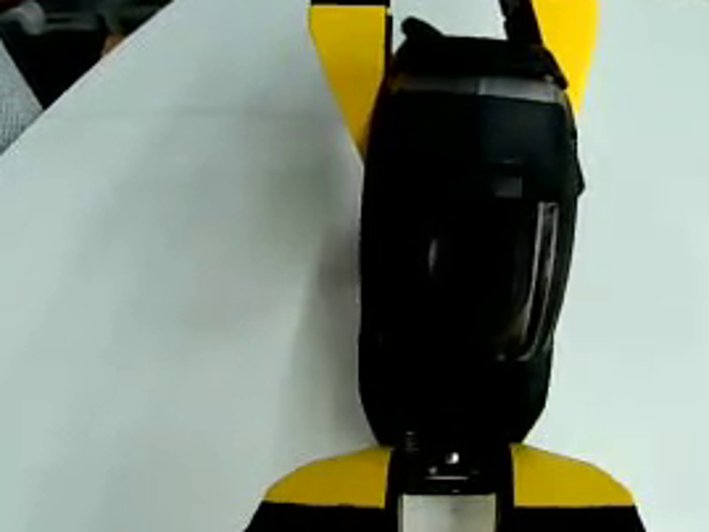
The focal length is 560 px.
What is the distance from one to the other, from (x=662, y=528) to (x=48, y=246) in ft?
0.763

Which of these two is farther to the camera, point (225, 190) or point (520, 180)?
point (225, 190)

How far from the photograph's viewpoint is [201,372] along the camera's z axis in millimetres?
168

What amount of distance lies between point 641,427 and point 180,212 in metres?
0.182

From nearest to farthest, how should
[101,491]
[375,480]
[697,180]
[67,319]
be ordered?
1. [375,480]
2. [101,491]
3. [67,319]
4. [697,180]

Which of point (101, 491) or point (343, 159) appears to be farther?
point (343, 159)

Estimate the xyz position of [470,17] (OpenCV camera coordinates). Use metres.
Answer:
(0.080, -0.177, 0.363)

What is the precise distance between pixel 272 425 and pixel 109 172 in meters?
0.147

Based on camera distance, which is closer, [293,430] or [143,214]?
[293,430]

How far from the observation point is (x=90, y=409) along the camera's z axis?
0.158m

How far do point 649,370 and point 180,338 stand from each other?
0.149 m

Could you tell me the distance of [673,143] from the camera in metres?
0.238

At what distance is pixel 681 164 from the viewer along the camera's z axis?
8.87 inches

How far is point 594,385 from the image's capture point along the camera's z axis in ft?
0.507

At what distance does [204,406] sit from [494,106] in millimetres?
117

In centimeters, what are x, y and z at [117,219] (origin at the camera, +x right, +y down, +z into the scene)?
(-9.8, -1.5, 21.5)

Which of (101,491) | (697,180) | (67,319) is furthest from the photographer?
(697,180)

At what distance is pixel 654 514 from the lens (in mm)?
125

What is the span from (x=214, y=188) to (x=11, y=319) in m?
0.100

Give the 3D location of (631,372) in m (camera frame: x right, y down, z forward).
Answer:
(0.083, 0.036, 0.156)

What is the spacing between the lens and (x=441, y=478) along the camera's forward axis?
130 mm

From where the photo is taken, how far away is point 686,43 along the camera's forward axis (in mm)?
326

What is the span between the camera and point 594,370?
15.8cm
